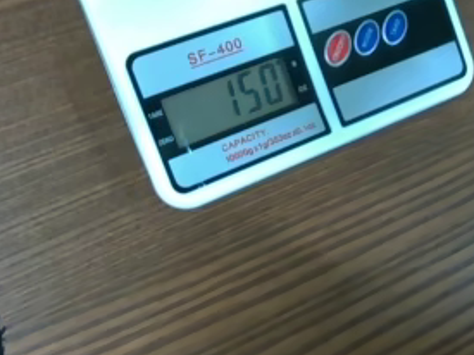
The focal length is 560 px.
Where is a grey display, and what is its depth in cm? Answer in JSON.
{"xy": [243, 95], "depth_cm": 21.9}
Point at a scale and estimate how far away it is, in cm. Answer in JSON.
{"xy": [281, 42], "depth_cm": 22.4}
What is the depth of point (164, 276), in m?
0.22
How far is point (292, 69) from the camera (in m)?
0.23
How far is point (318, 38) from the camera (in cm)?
22.9
